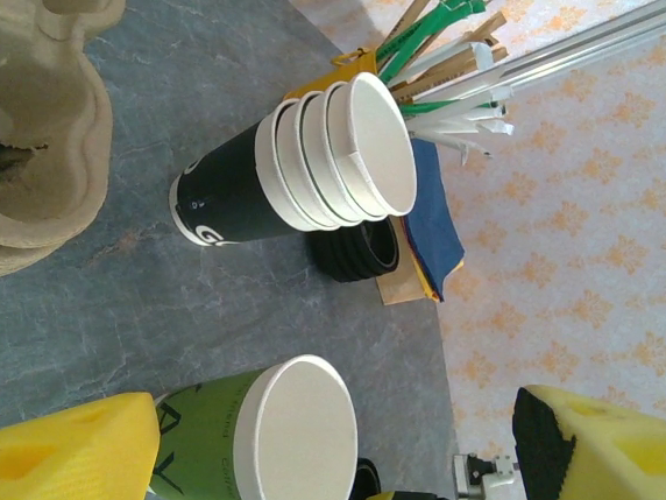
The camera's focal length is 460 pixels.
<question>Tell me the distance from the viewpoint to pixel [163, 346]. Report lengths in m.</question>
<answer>0.301 m.</answer>
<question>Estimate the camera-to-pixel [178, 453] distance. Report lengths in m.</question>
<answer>0.235 m.</answer>
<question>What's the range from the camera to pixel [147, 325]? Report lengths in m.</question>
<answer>0.294 m.</answer>
